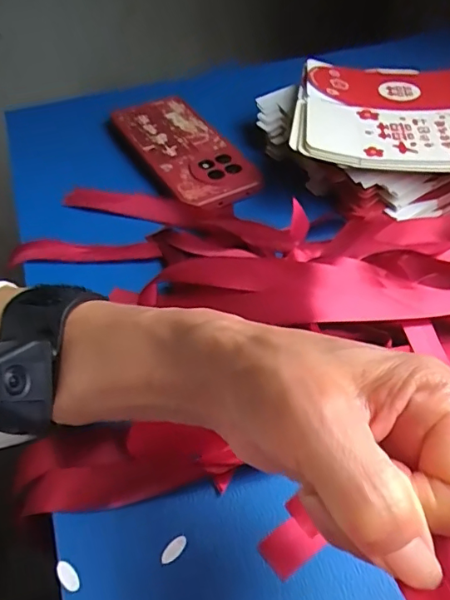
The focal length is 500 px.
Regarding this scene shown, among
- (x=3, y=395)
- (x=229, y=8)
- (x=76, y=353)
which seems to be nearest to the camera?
(x=3, y=395)

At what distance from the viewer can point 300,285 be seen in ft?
0.924

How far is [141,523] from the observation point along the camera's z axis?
0.763 ft

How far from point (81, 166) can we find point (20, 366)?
43.2 cm

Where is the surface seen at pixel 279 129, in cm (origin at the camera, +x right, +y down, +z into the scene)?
(5.0, -15.4, 45.4)

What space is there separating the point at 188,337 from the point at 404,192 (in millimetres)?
255

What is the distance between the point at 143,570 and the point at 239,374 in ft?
0.371

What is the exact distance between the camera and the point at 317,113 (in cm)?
39.8

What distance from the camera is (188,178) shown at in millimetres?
410

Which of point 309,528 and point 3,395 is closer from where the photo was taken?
point 3,395

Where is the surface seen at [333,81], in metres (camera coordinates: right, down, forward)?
(0.096, -0.193, 0.443)

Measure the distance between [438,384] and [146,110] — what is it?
402mm

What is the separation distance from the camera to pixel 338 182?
1.284ft

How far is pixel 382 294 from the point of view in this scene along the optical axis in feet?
0.951

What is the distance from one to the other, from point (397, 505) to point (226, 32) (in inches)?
40.96

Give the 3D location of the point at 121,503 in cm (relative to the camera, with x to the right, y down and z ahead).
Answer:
(-4.8, 9.4, 23.5)

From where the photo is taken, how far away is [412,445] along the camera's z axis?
0.148 metres

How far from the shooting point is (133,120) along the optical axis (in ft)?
1.522

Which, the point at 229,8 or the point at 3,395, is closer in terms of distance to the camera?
the point at 3,395

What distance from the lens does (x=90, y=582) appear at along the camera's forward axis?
0.213 meters

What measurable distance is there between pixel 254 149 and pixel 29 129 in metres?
0.239

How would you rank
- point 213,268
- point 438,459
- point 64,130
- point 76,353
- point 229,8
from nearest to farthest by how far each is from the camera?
point 438,459 < point 76,353 < point 213,268 < point 64,130 < point 229,8
